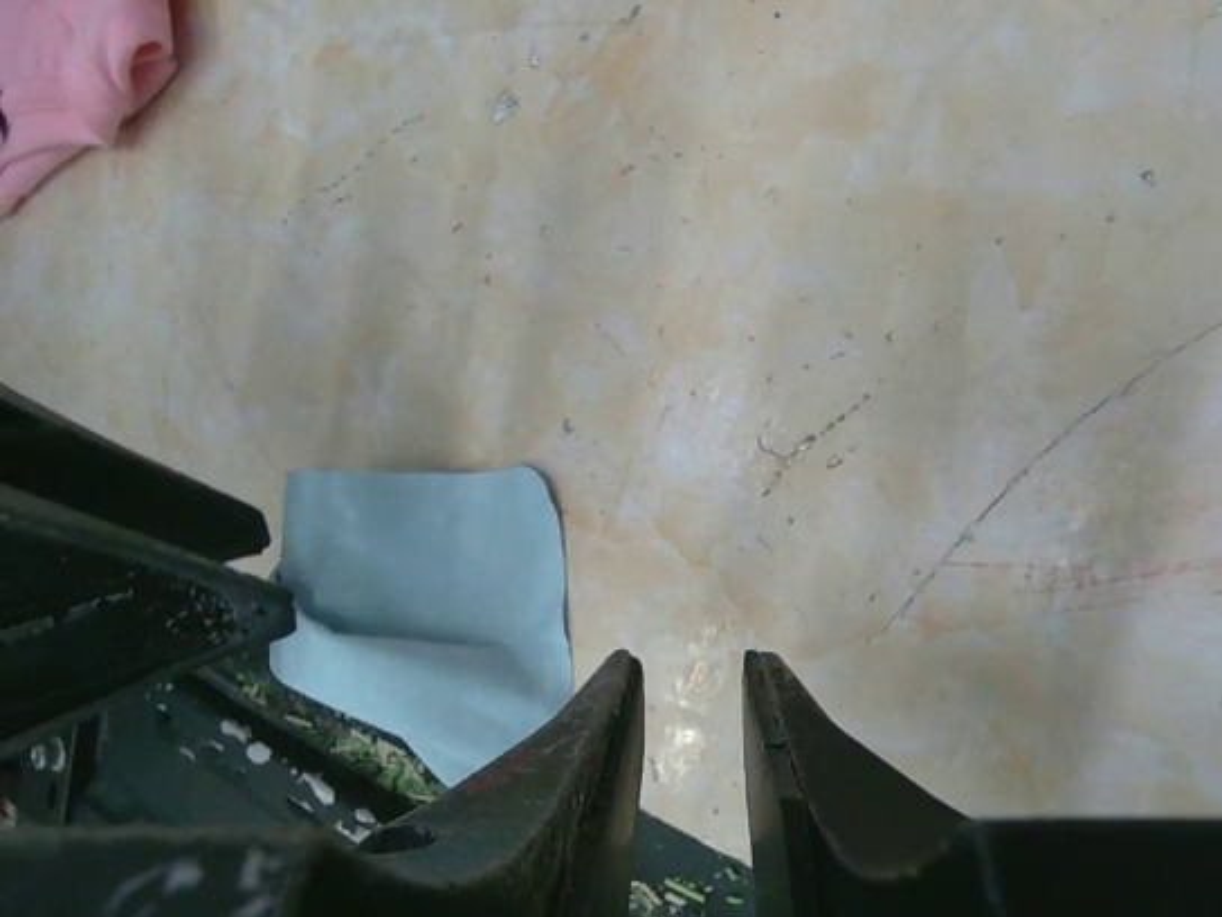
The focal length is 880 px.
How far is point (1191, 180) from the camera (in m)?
0.154
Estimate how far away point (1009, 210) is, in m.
0.170
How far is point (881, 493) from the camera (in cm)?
18.3
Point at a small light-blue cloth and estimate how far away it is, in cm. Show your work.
Location: (421, 574)
Opposite edges: (419, 476), (422, 761)
Size in pixels = √((422 - 419)² + (761 - 476)²) = 285 px
Real size ≈ 7.7 cm
Distance = focal length × real size / size in pixels = 880 × 7.7 / 285 = 23.8 cm
